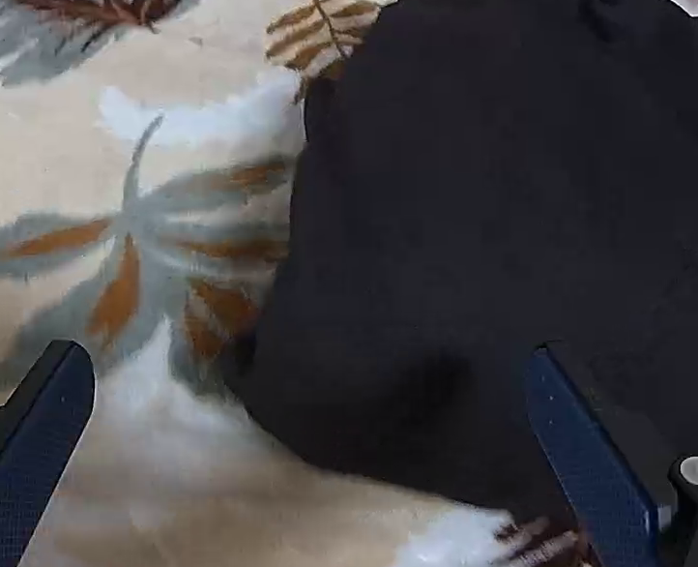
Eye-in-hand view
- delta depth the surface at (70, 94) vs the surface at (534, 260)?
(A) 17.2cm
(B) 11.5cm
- B
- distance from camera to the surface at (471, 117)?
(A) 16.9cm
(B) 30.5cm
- A
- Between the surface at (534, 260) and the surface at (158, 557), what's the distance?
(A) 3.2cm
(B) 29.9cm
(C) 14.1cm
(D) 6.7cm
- C
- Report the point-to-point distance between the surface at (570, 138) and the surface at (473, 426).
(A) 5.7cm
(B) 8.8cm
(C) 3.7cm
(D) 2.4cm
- B
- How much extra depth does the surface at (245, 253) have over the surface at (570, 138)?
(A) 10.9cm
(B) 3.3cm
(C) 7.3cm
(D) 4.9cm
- C
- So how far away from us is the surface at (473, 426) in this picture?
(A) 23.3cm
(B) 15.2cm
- B
